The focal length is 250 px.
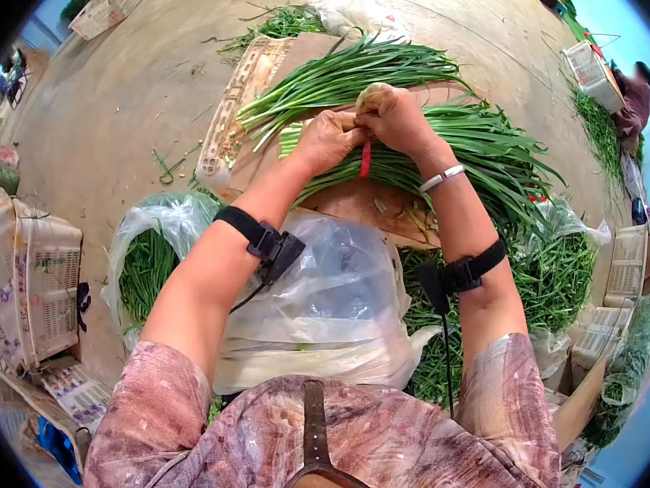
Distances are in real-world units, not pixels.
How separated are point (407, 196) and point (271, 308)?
0.918 ft

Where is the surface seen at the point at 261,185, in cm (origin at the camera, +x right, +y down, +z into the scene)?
(-7.0, -6.3, 26.2)

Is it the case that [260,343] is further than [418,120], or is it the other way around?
[260,343]

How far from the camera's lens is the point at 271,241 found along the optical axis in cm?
26.3

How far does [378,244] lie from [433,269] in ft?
0.364

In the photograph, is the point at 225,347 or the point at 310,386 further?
the point at 225,347

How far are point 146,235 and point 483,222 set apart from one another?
0.887 meters

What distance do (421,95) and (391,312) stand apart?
1.367ft

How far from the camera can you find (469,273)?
0.237 m

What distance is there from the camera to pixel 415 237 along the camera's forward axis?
40.4 centimetres

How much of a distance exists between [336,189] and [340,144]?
0.113 m

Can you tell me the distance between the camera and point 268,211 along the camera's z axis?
26.1 centimetres

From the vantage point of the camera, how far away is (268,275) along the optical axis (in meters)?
0.301

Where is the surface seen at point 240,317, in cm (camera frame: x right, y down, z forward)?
(-13.1, 11.2, 35.7)

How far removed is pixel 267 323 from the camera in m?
0.334

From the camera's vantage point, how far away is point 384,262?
1.227ft

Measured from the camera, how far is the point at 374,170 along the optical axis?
349 millimetres

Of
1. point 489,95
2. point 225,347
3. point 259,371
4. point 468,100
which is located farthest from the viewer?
point 489,95

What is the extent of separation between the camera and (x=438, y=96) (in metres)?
0.406

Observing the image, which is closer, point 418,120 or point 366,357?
point 418,120

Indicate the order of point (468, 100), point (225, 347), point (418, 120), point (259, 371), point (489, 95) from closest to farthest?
point (418, 120) → point (259, 371) → point (225, 347) → point (468, 100) → point (489, 95)

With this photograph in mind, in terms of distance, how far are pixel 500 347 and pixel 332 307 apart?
233 millimetres

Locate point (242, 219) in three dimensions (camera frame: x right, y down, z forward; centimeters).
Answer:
(-9.0, -2.6, 25.9)
